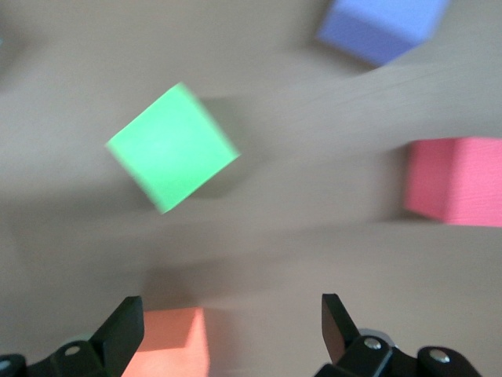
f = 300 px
* **lateral and vertical fingertip move to the orange block at (173, 349):** left 5 cm, down 6 cm
* **lateral correction for the pink block at (453, 184):** right 15 cm
* **Image up/down needed from the gripper axis for the pink block at (453, 184):** up
* **the green block at (173, 147) fingertip range:** 11 cm
* **remaining end effector advance to the pink block at (453, 184):** 5 cm
* **the orange block at (173, 349) camera range:** 22 cm
